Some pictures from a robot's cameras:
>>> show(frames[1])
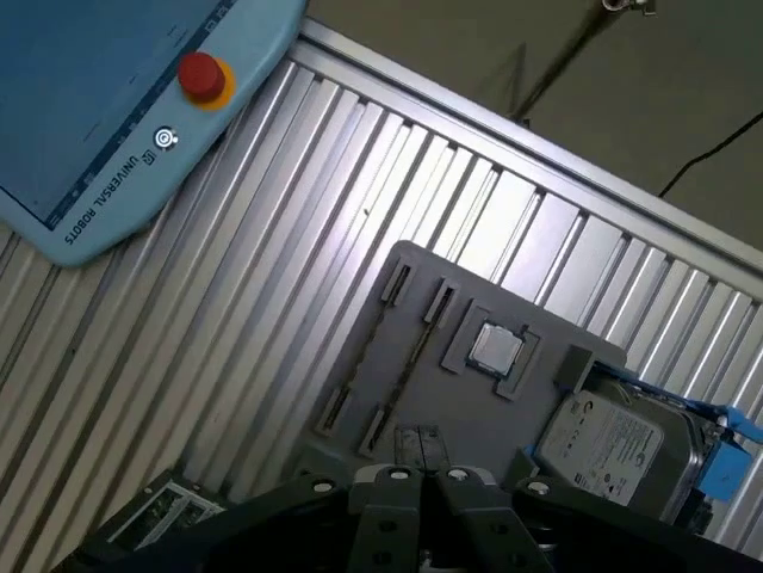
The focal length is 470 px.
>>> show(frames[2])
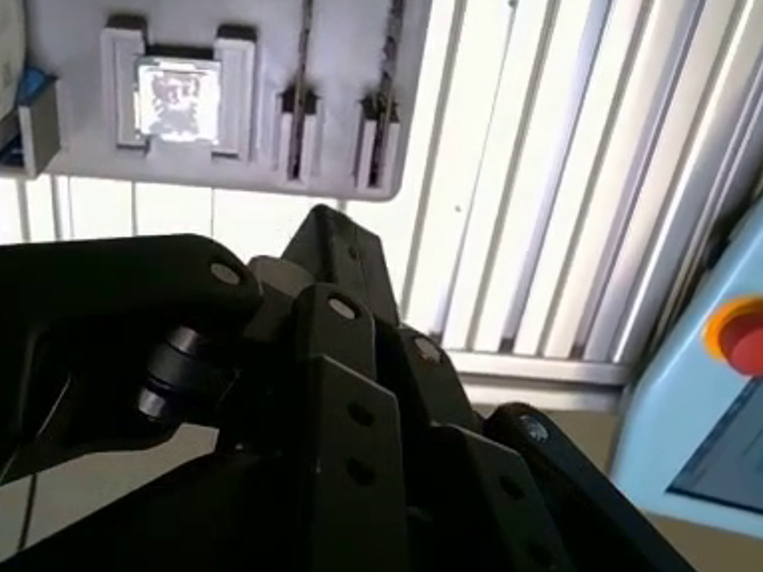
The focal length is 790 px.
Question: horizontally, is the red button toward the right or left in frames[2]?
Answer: right

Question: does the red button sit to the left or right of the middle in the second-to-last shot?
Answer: left

